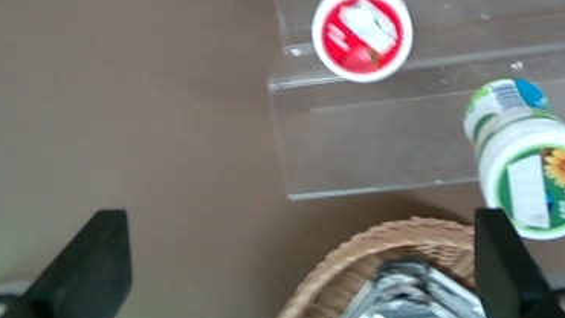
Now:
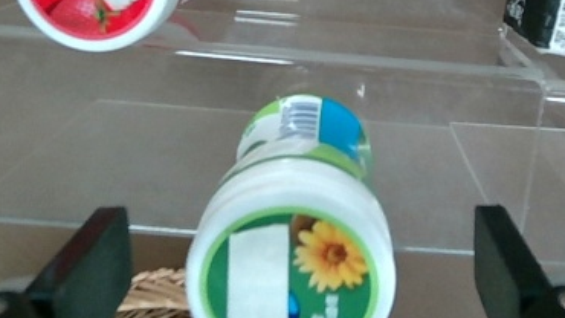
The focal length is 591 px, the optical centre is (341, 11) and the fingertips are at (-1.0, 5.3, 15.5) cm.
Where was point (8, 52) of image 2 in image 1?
[306, 92]
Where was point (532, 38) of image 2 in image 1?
out of view
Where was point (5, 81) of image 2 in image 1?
[305, 110]
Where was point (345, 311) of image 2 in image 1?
out of view
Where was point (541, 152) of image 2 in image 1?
out of view
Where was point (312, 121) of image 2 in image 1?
[516, 95]
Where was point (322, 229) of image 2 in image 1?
[558, 153]
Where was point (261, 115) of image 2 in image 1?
[476, 98]
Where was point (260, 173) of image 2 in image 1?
[512, 130]
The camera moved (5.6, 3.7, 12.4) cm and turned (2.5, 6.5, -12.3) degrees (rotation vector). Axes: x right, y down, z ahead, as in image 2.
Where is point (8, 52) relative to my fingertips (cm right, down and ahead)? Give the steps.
Match in image 1: (306, 92)
Lens distortion: small
With the camera's turn undone = (306, 92) rotated by (-2.5, -6.5, 12.3) degrees = (218, 103)
Disparity in x = 218 - 8 = 210 px
Pixels from centre = 218 - 341 = -123 px
Depth = (focal length · move right - pixels from centre · move ahead) / disparity = (591 · 5.6 - (-123) · 12.4) / 210 = (3309.6 - (-1525.2)) / 210 = 4834.8 / 210 = 23.0 cm
Right of the camera = (x - centre x) · depth / focal length = (8 - 341) · 23.0 / 591 = -13.0 cm
Down from the camera = (y - centre y) · depth / focal length = (52 - 11) · 23.0 / 591 = 1.6 cm
From the fingertips = (right, down, depth) - fingertips = (-13.0, 1.6, 23.0) - (-1.0, 5.3, 15.5) = (-12.0, -3.7, 7.5) cm
Between the fingers? no
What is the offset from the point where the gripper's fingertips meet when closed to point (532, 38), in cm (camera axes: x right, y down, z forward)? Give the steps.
Match in image 1: out of view, so can't triangulate
Estimated depth ≈ 24.3 cm
Right of the camera = (x - centre x) · depth / focal length = (532 - 341) · 24.3 / 591 = 7.9 cm
Down from the camera = (y - centre y) · depth / focal length = (38 - 11) · 24.3 / 591 = 1.1 cm
From the fingertips = (right, down, depth) - fingertips = (7.9, 1.1, 24.3) - (-1.0, 5.3, 15.5) = (8.9, -4.2, 8.8) cm
Between the fingers? no
